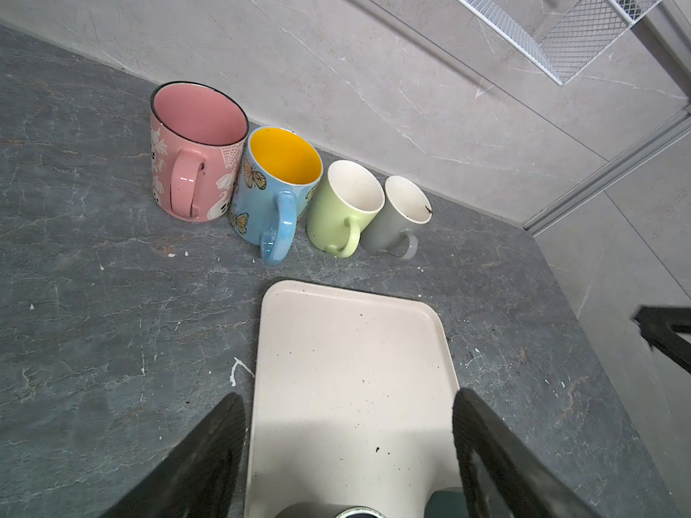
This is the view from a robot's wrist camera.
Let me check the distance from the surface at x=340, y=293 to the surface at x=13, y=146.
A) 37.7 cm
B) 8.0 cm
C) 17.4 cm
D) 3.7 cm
A
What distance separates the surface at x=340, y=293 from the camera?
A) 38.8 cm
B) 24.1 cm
A
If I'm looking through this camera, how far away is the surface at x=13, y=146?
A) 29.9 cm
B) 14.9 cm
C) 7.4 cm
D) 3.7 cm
A
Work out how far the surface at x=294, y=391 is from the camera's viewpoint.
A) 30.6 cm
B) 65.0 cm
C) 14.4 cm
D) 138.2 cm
A
